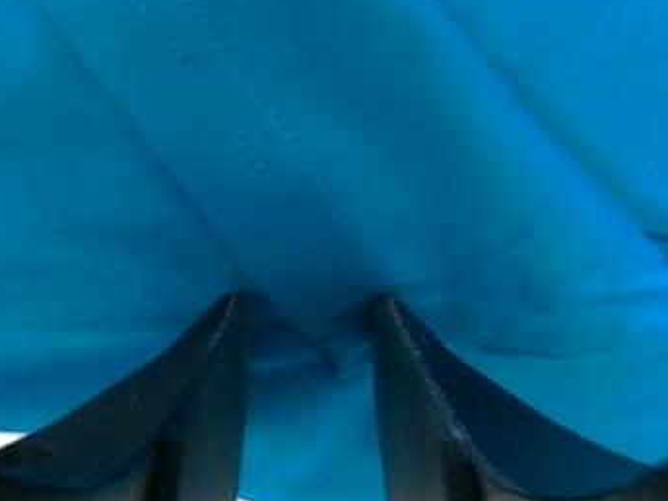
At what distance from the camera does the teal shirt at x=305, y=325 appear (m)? 0.147 m
